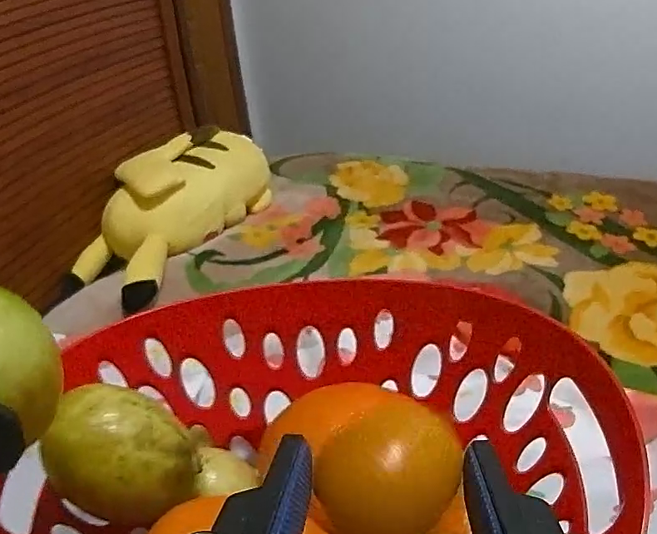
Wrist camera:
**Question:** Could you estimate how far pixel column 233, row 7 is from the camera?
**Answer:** 205.7 cm

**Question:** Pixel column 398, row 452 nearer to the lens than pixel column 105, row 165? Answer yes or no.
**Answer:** Yes

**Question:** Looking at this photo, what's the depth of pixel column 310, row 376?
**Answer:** 27.2 cm

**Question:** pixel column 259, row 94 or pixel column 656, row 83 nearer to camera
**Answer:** Pixel column 656, row 83

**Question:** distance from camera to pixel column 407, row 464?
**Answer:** 10.2 cm

